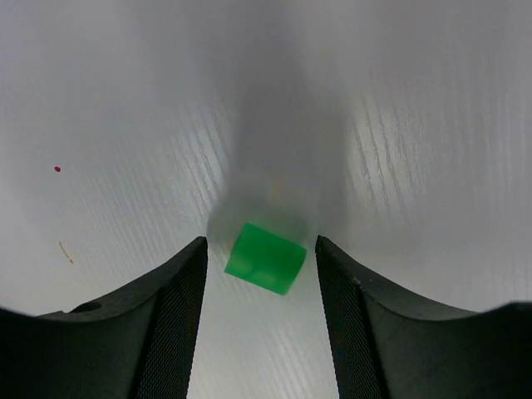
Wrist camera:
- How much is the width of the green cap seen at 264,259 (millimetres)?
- 31 millimeters
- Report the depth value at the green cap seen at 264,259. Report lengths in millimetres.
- 144 millimeters
